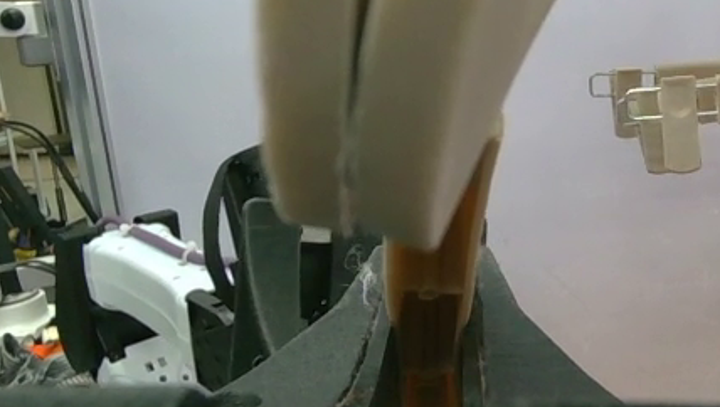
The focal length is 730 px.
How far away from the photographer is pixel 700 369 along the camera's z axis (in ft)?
2.463

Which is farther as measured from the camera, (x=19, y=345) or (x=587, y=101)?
(x=19, y=345)

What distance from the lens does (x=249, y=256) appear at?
10.95 inches

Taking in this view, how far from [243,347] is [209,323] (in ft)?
0.505

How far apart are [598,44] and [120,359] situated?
1.690 ft

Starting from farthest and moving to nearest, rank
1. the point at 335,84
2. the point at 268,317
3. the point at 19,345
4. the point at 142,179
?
the point at 19,345
the point at 142,179
the point at 268,317
the point at 335,84

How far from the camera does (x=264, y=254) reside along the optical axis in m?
0.280

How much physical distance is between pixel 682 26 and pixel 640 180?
162 mm

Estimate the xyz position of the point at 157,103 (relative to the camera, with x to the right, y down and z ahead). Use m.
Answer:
(-0.215, -0.110, 0.820)

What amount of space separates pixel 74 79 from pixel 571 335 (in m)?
0.605

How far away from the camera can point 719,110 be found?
15.29 inches

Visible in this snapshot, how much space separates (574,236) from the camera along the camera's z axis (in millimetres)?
748

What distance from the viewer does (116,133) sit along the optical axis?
84.2cm

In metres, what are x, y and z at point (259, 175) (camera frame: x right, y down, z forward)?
(-0.047, -0.014, 0.362)

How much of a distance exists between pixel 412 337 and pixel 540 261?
682 millimetres

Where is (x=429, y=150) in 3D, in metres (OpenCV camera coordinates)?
(0.008, -0.006, 0.079)

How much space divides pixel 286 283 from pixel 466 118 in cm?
20.6

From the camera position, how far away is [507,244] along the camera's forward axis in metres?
0.769

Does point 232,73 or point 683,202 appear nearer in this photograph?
point 683,202

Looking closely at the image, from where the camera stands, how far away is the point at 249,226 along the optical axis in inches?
11.14

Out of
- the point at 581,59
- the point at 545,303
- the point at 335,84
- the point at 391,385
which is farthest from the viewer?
the point at 545,303

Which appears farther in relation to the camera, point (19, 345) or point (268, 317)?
point (19, 345)

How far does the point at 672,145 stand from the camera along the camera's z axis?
0.401 meters
